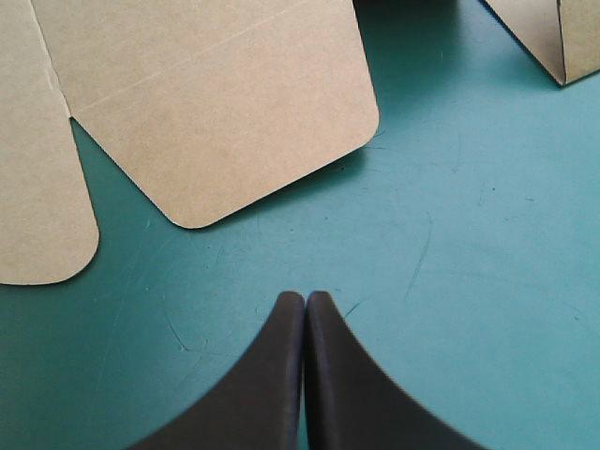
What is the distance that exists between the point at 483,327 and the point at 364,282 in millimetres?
60

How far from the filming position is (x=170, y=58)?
0.925 feet

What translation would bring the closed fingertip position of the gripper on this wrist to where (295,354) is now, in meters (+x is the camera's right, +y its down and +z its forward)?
(-0.002, -0.003, -0.034)

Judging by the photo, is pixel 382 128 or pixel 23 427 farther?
pixel 382 128

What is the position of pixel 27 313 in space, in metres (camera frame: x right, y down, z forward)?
(-0.126, 0.051, 0.218)

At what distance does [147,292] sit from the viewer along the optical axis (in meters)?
0.224

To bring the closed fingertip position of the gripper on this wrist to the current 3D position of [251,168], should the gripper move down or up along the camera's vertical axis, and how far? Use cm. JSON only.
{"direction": "up", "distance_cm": 5.1}

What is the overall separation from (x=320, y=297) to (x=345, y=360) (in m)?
0.029

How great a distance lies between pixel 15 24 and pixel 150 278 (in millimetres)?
188

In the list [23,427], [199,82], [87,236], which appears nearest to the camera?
[23,427]

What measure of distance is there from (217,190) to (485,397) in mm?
162

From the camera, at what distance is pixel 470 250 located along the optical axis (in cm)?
24.0

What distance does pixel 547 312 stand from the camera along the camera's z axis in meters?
0.228

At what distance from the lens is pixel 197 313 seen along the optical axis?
0.725 feet

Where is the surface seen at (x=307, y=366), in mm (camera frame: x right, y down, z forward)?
(2, 36, 102)

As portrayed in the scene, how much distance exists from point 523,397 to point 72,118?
0.889 ft

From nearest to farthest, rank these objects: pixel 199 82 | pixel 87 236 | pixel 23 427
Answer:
1. pixel 23 427
2. pixel 87 236
3. pixel 199 82

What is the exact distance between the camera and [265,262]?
0.763 ft

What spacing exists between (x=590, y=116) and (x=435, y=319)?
6.30 inches

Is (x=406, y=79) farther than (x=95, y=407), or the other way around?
(x=406, y=79)

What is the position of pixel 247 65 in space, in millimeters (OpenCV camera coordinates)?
(-32, -84, 282)

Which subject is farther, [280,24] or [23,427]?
[280,24]

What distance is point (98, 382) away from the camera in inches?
8.15

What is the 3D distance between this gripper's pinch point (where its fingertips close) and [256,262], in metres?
0.112

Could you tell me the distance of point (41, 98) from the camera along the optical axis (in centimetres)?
26.6

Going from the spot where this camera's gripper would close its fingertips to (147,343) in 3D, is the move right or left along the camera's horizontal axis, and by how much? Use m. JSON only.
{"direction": "left", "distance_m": 0.071}

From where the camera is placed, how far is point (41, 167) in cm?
24.8
